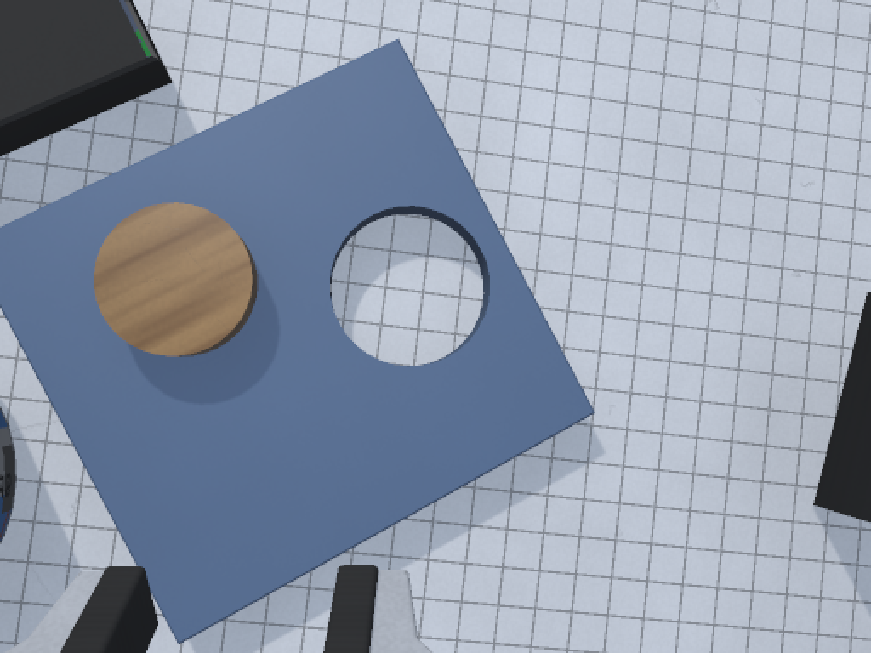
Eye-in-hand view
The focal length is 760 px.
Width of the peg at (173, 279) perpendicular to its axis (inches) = 1.2 in
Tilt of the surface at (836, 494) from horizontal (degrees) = 90 degrees
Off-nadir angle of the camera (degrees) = 7 degrees
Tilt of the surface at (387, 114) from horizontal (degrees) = 0 degrees
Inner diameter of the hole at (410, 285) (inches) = 1.3 in
